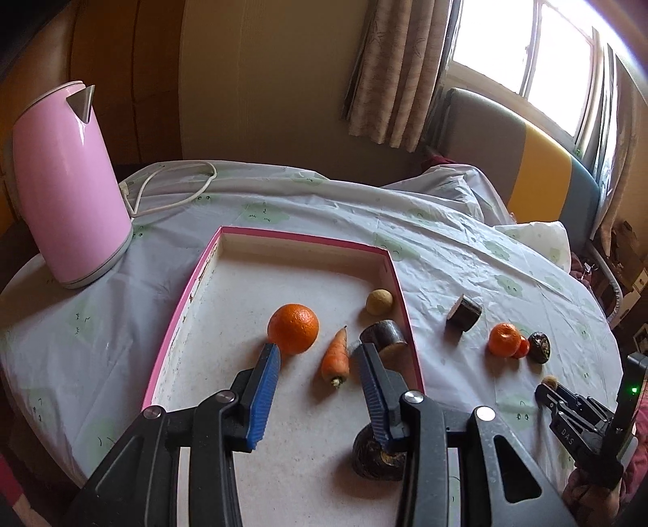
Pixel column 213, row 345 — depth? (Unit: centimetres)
18.6 cm.

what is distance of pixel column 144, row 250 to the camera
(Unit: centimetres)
25.7 cm.

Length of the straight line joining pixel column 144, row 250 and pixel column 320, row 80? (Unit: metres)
1.151 m.

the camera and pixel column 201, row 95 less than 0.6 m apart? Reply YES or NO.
NO.

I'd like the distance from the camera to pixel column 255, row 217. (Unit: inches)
12.7 in.

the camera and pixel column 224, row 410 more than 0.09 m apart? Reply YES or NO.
NO.

